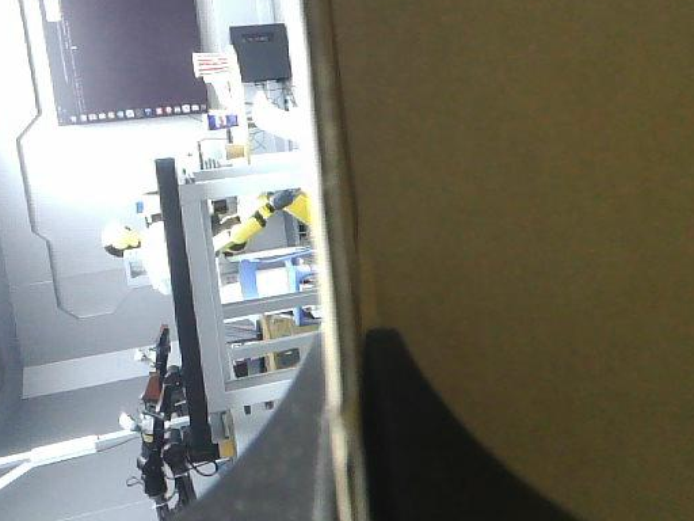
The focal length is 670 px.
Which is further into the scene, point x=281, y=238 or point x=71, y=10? point x=281, y=238
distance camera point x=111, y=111 around 4.67 m
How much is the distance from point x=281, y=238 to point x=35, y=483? around 2.27 m
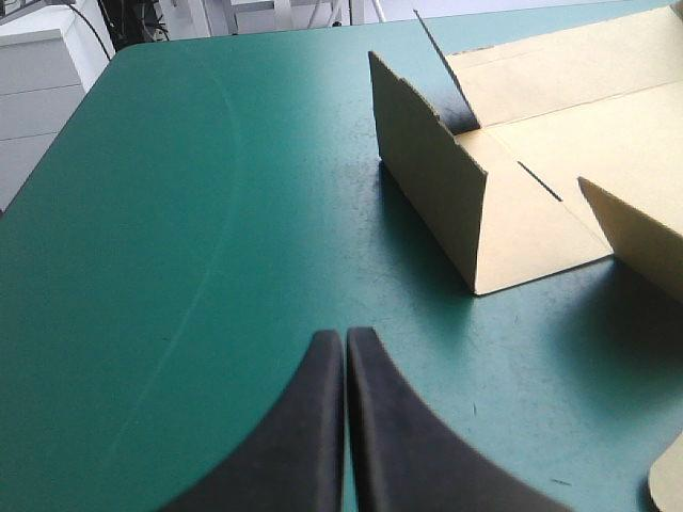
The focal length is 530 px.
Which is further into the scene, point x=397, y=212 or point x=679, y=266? point x=397, y=212
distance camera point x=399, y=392 around 0.09 m
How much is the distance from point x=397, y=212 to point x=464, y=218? around 0.09 m
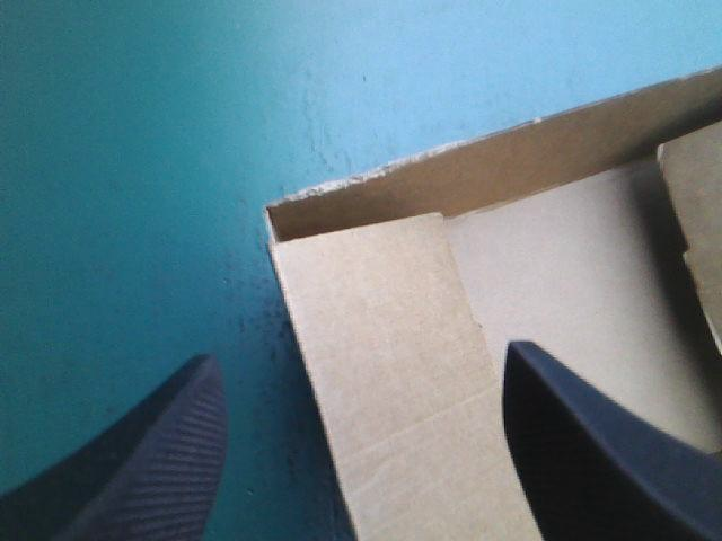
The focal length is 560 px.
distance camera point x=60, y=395 around 0.32 m
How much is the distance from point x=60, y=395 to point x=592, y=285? around 0.32 m
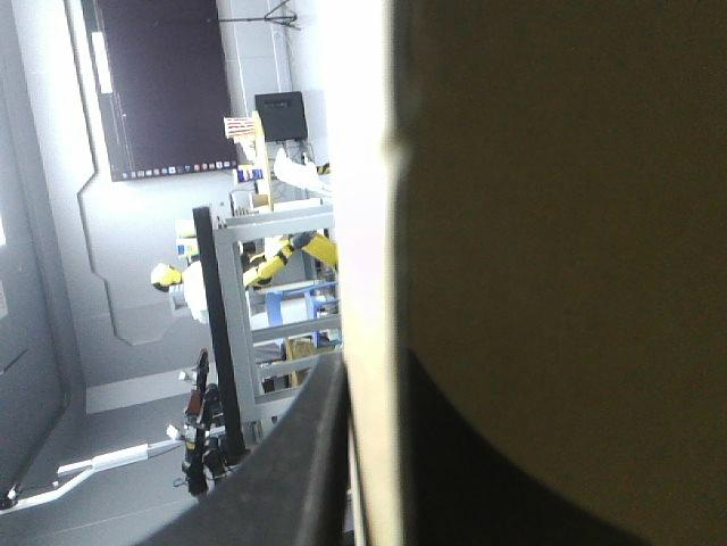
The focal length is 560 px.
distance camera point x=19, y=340 around 4.35 m
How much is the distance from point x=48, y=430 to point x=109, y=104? around 2.73 m
